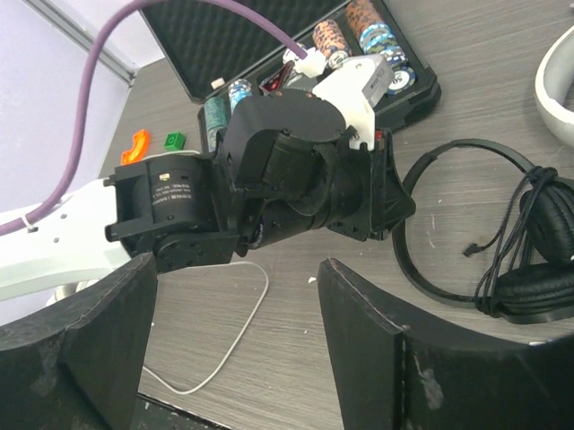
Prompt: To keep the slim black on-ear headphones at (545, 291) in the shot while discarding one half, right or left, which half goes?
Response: Left

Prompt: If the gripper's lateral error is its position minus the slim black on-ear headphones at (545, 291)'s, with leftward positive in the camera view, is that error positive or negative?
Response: Positive

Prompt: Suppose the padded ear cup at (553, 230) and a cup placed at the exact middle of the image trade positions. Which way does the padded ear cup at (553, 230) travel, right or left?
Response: Left

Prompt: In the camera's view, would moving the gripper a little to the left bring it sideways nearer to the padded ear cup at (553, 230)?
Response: No

